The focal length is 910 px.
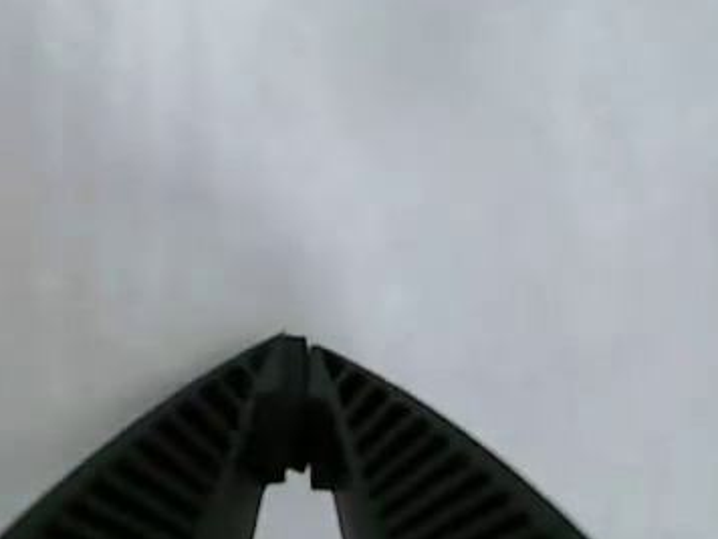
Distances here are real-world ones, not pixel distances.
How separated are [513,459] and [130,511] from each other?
0.058 metres

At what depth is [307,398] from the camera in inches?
4.65

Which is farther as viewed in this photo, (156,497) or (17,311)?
(17,311)

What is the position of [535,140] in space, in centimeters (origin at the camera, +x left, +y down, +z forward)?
(-2.4, -1.7, 12.1)

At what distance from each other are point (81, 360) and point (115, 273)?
0.014 meters

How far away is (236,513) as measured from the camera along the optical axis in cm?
10.4

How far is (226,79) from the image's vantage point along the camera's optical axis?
12.2cm

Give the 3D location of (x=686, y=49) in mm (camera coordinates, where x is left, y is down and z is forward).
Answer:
(-42, -28, 117)

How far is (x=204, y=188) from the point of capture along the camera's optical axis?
12.6 cm

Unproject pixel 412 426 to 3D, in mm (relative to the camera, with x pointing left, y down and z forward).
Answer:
(-6, 19, 109)

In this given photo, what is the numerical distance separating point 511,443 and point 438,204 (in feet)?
0.119

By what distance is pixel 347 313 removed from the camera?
12.9cm

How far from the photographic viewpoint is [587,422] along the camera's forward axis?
130mm

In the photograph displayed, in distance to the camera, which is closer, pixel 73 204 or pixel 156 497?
pixel 156 497

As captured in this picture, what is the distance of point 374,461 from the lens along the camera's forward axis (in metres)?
0.104

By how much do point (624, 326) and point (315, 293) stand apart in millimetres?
43

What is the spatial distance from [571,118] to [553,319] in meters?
0.028

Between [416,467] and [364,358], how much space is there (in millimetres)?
30

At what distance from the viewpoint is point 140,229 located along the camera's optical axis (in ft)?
0.418

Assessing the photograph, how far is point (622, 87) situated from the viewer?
0.119 m
